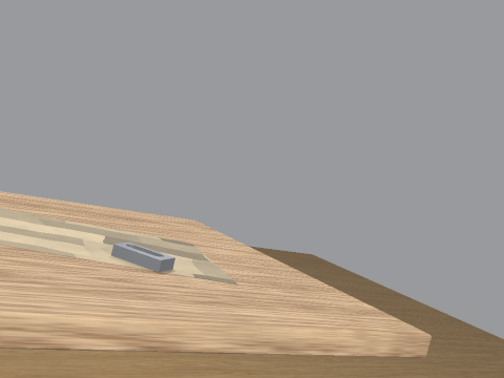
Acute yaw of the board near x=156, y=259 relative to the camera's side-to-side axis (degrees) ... 21°
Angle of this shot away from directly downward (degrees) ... 85°
